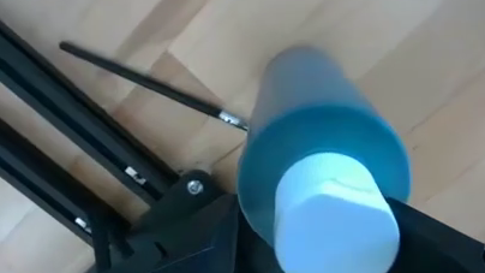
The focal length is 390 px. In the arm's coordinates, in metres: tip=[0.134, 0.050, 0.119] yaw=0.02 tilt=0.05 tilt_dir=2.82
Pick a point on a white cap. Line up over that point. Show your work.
White cap: pixel (325, 184)
Going straight down, the gripper lands at: (306, 212)
Error right in the picture ≈ 0.003 m
Error up in the picture ≈ 0.018 m
Picture right, in the arm's axes = (cos(yaw), sin(yaw)) = (cos(0.02), sin(0.02)) = (1.000, 0.020)
Picture up, in the arm's axes = (-sin(yaw), cos(yaw)) = (-0.020, 1.000)
Move = error right × picture right + error up × picture up = 0.003 × (1.000, 0.020) + 0.018 × (-0.020, 1.000) = (0.003, 0.018) m
Goal = tip + move = (0.134, 0.050) + (0.003, 0.018) = (0.137, 0.068) m
Length of the move = √(0.003² + 0.018²) = 0.018 m
Lined up before moving (within 0.02 m)? 0.018 < 0.02, so yes
